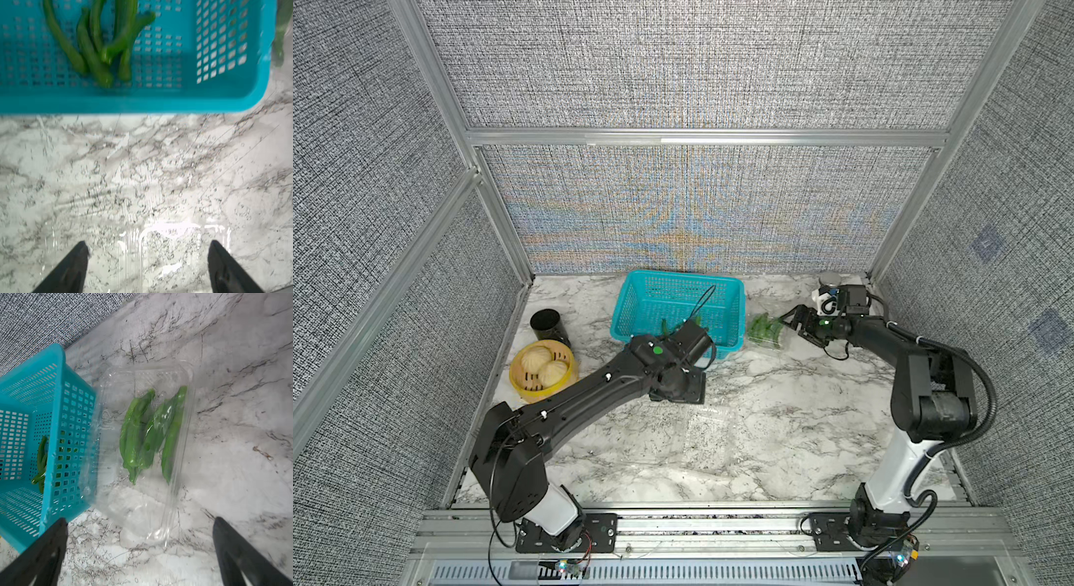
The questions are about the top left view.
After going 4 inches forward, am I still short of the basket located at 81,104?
No
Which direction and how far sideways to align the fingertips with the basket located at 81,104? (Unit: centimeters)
Left by 5.1 centimeters
